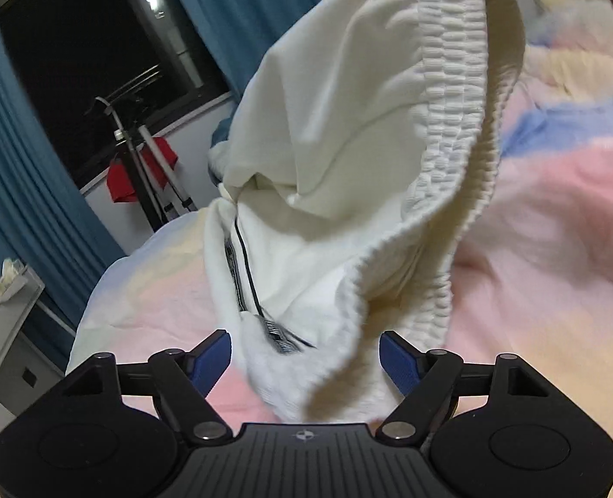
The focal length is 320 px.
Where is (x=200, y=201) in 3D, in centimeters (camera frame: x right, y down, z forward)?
(-59.3, -26.8, 173.8)

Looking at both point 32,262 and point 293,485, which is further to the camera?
point 32,262

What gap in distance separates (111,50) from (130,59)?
14.9 centimetres

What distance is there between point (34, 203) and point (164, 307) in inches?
61.84

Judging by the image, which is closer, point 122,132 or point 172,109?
point 122,132

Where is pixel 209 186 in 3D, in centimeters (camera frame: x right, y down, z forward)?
(-54.0, -34.9, 173.3)

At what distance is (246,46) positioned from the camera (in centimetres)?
146.5

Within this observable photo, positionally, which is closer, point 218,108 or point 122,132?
point 122,132

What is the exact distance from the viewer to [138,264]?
1.860 ft

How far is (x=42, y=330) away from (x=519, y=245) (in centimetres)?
222.8

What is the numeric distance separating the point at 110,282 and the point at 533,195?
0.721 metres

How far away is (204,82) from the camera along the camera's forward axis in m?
1.673

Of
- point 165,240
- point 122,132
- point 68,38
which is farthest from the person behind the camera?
point 68,38

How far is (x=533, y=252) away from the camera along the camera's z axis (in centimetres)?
23.5

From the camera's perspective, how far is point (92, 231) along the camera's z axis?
1.483 metres

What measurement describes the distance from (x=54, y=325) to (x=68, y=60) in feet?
5.240

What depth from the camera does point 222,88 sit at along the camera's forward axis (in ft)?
5.498

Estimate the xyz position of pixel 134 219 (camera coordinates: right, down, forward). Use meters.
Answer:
(-0.960, -0.171, 1.628)

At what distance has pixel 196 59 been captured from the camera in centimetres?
161.3

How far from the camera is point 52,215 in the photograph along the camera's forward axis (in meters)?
1.341

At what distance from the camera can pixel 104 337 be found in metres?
0.404

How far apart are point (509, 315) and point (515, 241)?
8.7cm

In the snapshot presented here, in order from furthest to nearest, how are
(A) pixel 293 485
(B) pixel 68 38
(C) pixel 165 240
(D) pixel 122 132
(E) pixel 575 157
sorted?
(B) pixel 68 38 > (D) pixel 122 132 > (C) pixel 165 240 > (E) pixel 575 157 > (A) pixel 293 485
